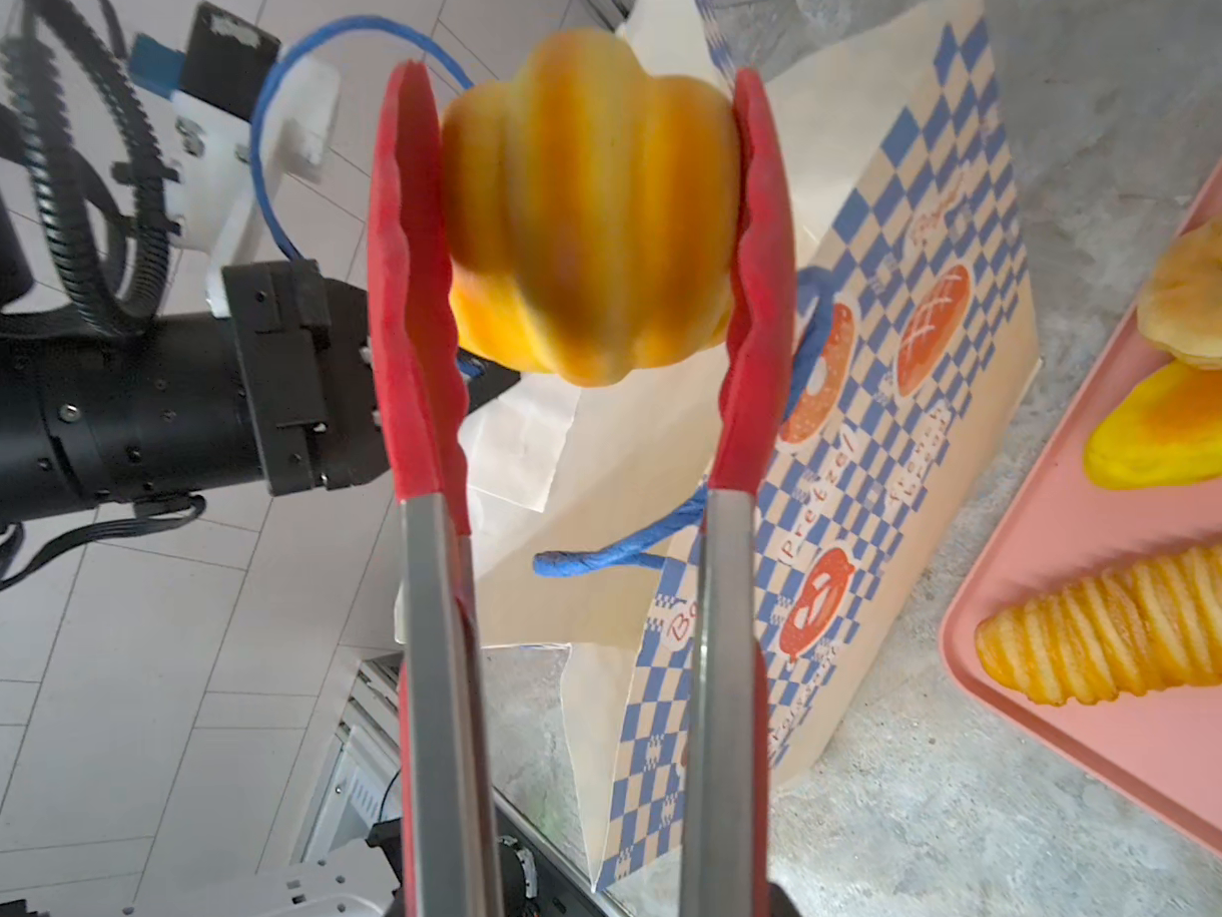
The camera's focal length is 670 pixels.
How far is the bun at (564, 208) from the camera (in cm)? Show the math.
Actual size: about 5.0 cm
Opposite edges: (446, 211), (739, 204)
Apparent size = sqrt((739 - 446)^2 + (211 - 204)^2) = 293 px
Depth = focal length * actual size / apparent size = 670 * 5.0 / 293 = 11.4 cm
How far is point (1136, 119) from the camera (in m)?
0.397
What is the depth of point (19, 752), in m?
0.591
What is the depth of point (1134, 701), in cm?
34.8
